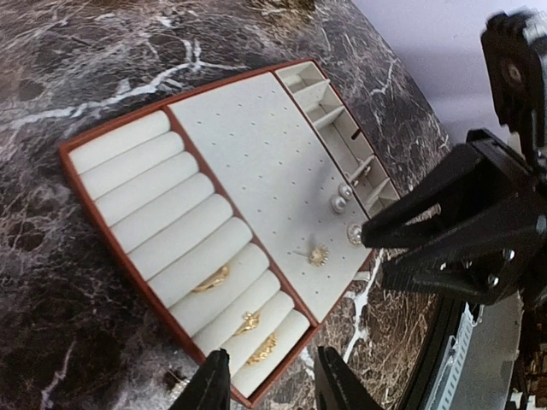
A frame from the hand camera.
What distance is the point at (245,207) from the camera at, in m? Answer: 0.153 m
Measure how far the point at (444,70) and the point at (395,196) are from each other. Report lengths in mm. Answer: 392 mm
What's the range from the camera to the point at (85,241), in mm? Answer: 124 mm
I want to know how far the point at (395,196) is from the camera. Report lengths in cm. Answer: 24.0 cm
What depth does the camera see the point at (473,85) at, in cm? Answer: 42.7 cm
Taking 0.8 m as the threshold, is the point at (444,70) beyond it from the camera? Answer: no
